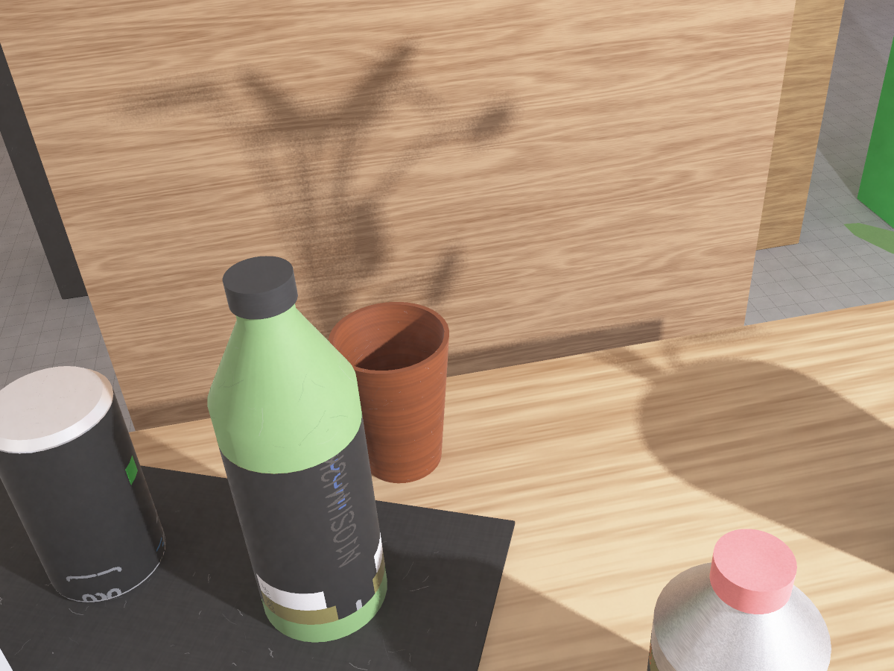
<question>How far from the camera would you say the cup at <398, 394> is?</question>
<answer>about 52.7 cm</answer>
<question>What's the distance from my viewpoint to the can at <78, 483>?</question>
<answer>about 46.4 cm</answer>
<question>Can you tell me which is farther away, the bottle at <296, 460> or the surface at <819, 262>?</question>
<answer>the surface at <819, 262></answer>
